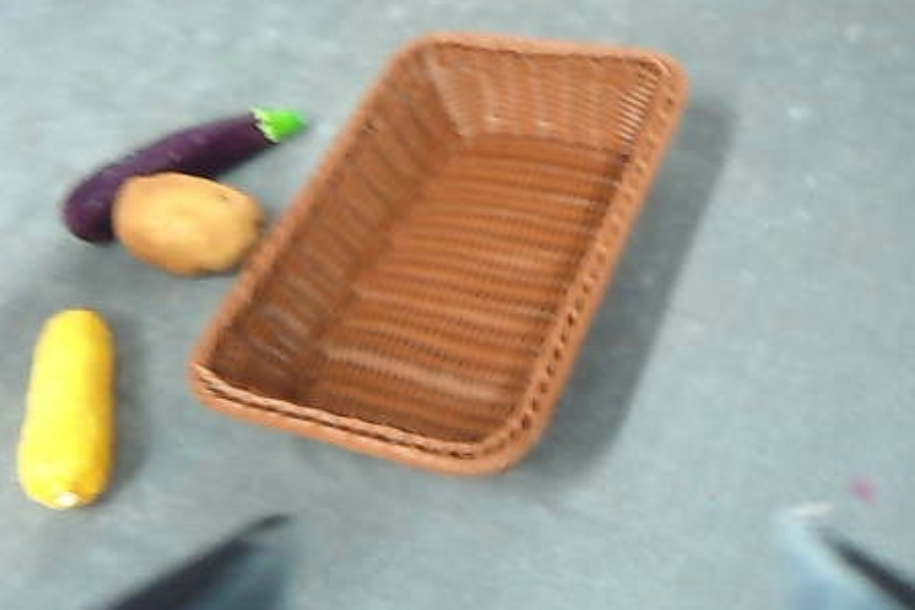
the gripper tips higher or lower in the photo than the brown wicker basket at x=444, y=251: lower
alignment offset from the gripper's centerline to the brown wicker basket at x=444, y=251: left: 7 cm, down: 7 cm
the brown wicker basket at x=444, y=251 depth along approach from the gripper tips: 43 cm
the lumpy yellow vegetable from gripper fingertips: 45 cm
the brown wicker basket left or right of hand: left
